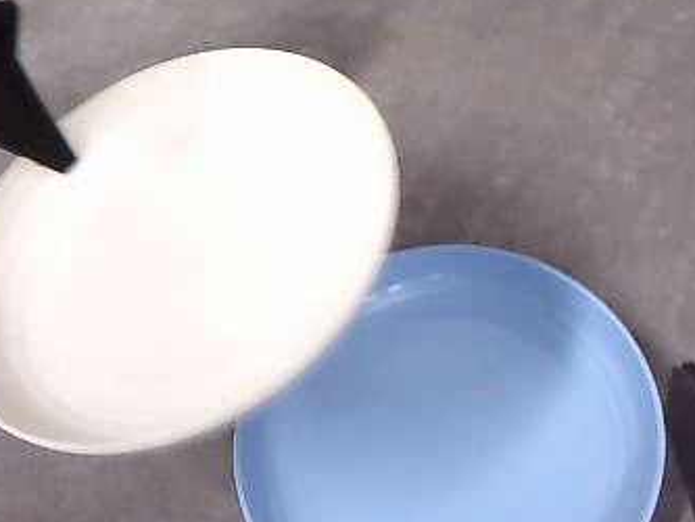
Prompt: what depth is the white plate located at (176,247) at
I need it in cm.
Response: 41.6 centimeters

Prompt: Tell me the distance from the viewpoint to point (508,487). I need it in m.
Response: 0.449 meters

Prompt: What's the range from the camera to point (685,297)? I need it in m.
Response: 0.490 meters

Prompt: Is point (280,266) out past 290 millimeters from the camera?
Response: yes

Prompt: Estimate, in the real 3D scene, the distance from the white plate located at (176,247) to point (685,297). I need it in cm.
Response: 26.0 centimeters

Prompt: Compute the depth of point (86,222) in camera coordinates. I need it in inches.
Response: 17.1 inches

